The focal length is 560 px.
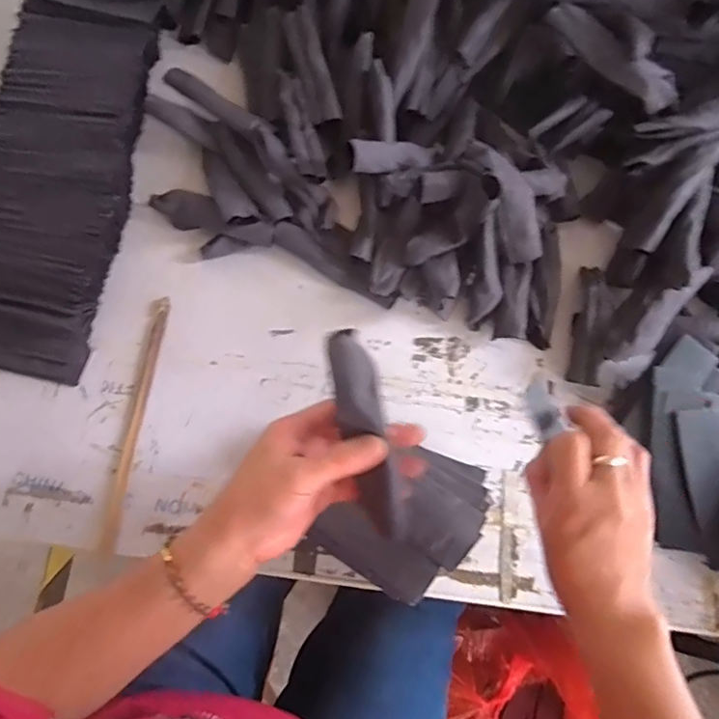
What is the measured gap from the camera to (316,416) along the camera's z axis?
384mm

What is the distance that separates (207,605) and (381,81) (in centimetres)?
55.6

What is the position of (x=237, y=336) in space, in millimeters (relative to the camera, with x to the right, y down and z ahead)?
(-131, -24, 592)

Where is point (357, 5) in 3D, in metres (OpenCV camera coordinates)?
(-0.006, -0.405, 0.677)

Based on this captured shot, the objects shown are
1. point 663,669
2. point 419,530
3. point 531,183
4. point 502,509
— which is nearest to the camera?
point 663,669

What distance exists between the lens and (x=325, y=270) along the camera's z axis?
62.3 centimetres

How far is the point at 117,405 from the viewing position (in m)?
0.553

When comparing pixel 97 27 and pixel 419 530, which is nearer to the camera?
pixel 419 530

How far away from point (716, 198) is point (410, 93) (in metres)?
0.333

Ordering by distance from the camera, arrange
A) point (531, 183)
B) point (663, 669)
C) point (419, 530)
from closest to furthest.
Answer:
point (663, 669)
point (419, 530)
point (531, 183)

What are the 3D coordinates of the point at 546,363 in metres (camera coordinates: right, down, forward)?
(0.196, 0.006, 0.614)

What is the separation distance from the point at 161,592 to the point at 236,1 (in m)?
0.708

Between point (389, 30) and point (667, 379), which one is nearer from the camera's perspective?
point (667, 379)

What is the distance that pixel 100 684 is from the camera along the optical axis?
0.339 meters

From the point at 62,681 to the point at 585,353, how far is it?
53.6cm

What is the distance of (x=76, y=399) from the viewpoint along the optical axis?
0.551 metres

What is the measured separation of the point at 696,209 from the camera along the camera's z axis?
60.3 centimetres

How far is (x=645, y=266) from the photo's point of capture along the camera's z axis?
621 millimetres

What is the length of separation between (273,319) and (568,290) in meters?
0.323

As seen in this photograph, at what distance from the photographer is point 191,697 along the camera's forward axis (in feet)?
1.541

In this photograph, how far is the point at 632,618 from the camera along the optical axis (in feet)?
1.168
